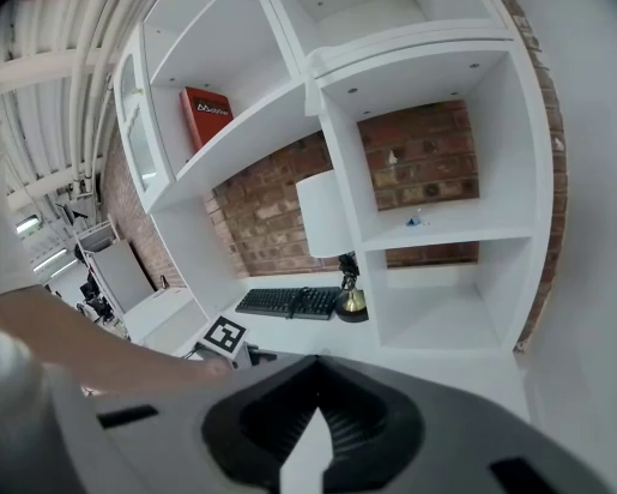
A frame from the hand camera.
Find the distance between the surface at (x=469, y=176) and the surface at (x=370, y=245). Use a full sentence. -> The distance separating the surface at (x=469, y=176) and the surface at (x=370, y=245) is roughly 15.4 in.
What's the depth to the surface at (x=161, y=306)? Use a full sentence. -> The estimated depth of the surface at (x=161, y=306) from the camera is 46.3 in.
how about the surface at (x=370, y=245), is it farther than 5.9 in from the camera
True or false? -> true
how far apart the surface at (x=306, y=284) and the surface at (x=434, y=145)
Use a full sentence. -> The distance from the surface at (x=306, y=284) to the surface at (x=434, y=145) is 23.6 in.
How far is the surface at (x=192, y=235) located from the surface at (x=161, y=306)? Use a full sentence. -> The segment joining the surface at (x=192, y=235) and the surface at (x=161, y=306) has a length of 37.8 in.
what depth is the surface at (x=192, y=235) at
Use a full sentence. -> The surface at (x=192, y=235) appears at a camera distance of 27.7 in.
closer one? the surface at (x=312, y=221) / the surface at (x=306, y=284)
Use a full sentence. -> The nearer to the camera, of the surface at (x=312, y=221) and the surface at (x=306, y=284), is the surface at (x=312, y=221).
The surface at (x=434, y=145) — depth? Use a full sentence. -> From the viewpoint of this photo, the surface at (x=434, y=145) is 15.2 in away.
